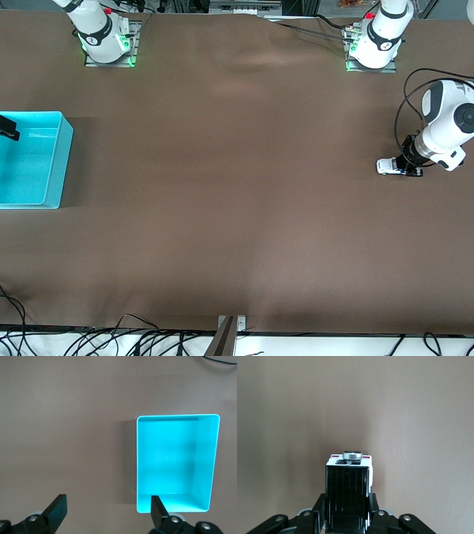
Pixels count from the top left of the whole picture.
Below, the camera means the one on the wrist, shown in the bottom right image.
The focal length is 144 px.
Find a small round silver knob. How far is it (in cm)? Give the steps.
Position in the image: (352, 455)
Edges: (342, 455), (362, 456)
Size in pixels = √((362 − 342)² + (456 − 455)²) = 20 px
Actual size ≈ 2.0 cm
Distance = focal length × actual size / size in pixels = 144 × 2.0 / 20 = 14.4 cm
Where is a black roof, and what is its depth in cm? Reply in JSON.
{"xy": [347, 494], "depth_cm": 13.2}
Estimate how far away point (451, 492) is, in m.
0.179
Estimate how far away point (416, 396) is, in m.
0.173
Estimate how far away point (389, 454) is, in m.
0.180
